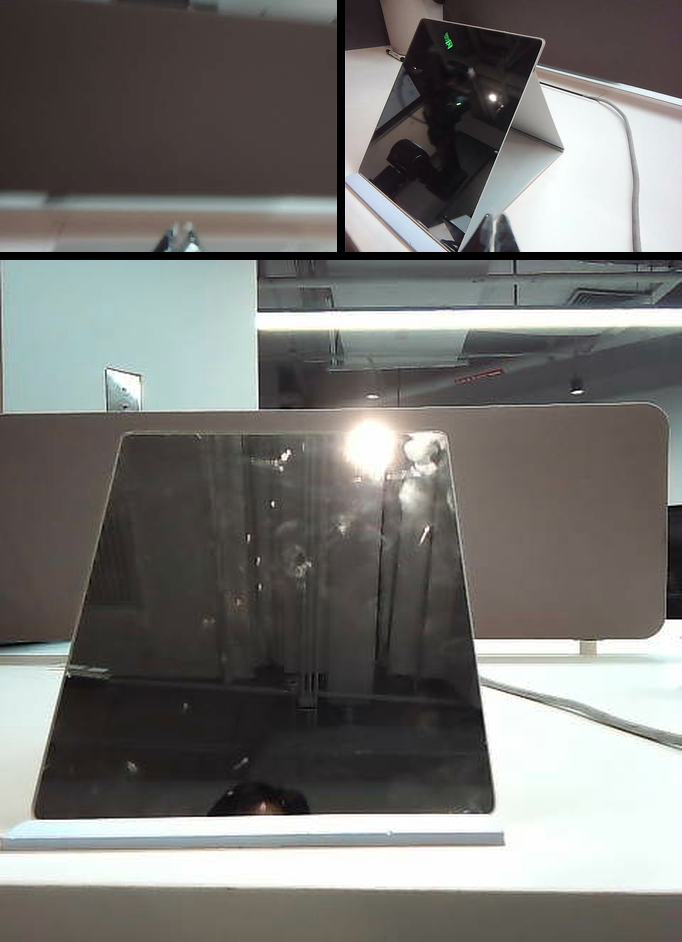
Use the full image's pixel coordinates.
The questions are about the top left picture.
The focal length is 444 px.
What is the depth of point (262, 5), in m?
3.02
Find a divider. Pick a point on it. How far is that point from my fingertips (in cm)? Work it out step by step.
Where the fingertips would meet: at (184, 245), depth ≈ 21.8 cm
Divider: at (198, 94), depth ≈ 70.3 cm
Ahead = object depth - fingertip depth = 70.3 - 21.8 = 48.5 cm
Right of the fingertips ≈ -2.1 cm
Down from the fingertips ≈ -5.0 cm
Straight-line distance = √(ahead² + right² + down²) = √(48.5² + (-2.1)² + (-5.0)²) = 48.8 cm
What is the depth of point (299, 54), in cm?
70.3
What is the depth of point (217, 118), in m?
0.72
